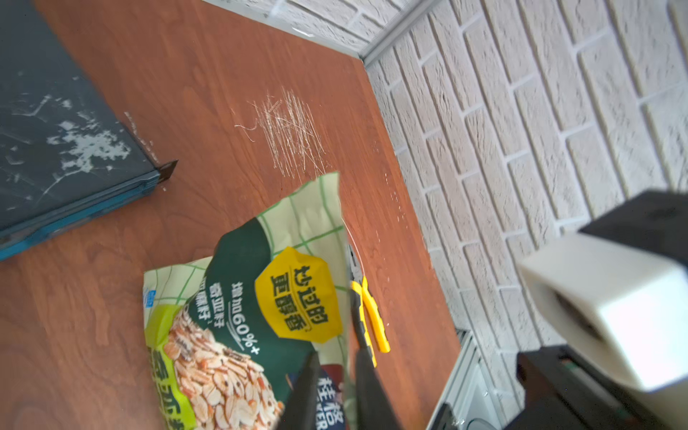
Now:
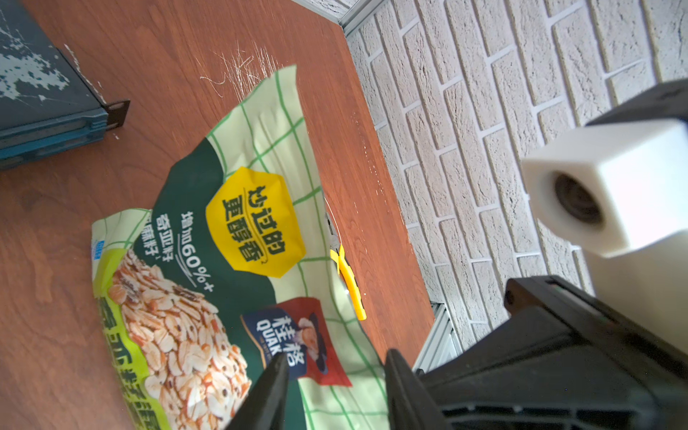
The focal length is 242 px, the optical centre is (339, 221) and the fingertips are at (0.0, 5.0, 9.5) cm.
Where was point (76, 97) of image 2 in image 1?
[135, 163]
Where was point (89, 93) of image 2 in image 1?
[145, 158]
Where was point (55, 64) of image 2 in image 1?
[120, 137]
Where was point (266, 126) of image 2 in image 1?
[311, 220]
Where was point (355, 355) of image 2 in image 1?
out of view
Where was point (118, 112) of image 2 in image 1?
[167, 170]
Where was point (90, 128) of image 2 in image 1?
[145, 186]
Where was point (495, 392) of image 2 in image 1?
out of view
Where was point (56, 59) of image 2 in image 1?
[120, 133]
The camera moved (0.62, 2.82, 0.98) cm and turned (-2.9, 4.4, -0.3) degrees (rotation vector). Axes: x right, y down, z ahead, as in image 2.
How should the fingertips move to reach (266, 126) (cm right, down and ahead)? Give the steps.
Match in image 1: (311, 220)
Lens distortion: small
Without the rotation = (311, 220) rotated by (2.9, -4.4, 0.3) degrees = (292, 207)
Shift in y = 207 - 126 = 81 px
Pixels from centre = 207 - 221 = -14 px
Depth = (focal length · move down - pixels from centre · move ahead) / shift = (242 · 2.82 - (-14) · 0.98) / 81 = (682.44 - (-13.72)) / 81 = 696.16 / 81 = 8.6 cm
Right of the camera ≈ -2.6 cm
Down from the camera ≈ -3.2 cm
Offset = (right, down, depth) - fingertips = (-2.6, -3.2, 8.6) - (0.0, 5.0, 9.5) = (-2.6, -8.2, -0.9) cm
Between the fingers? no
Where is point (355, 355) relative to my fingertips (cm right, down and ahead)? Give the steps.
Match in image 1: out of view, so can't triangulate
Depth by eye ≈ 9.9 cm
Right of the camera ≈ 0.7 cm
Down from the camera ≈ 5.1 cm
Offset = (right, down, depth) - fingertips = (0.7, 5.1, 9.9) - (0.0, 5.0, 9.5) = (0.7, 0.1, 0.4) cm
Between the fingers? yes
